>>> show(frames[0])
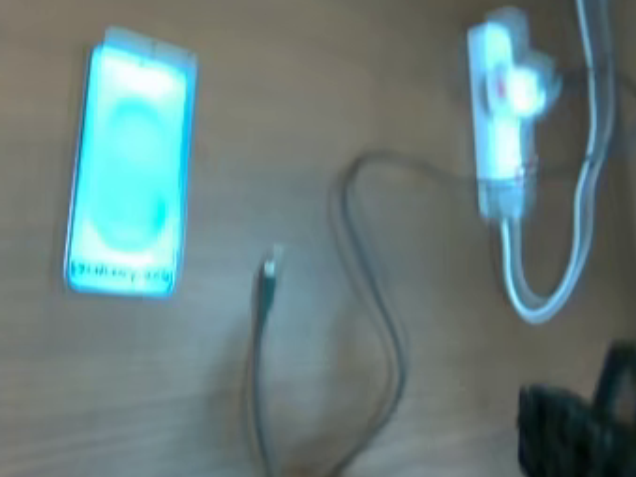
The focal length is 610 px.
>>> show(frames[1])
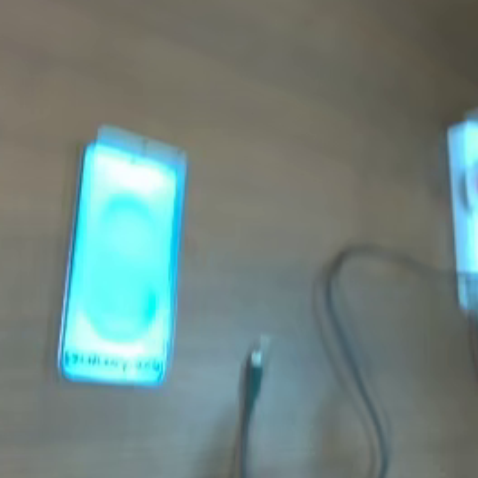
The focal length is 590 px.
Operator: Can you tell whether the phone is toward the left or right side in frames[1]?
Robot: left
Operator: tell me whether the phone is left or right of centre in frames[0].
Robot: left
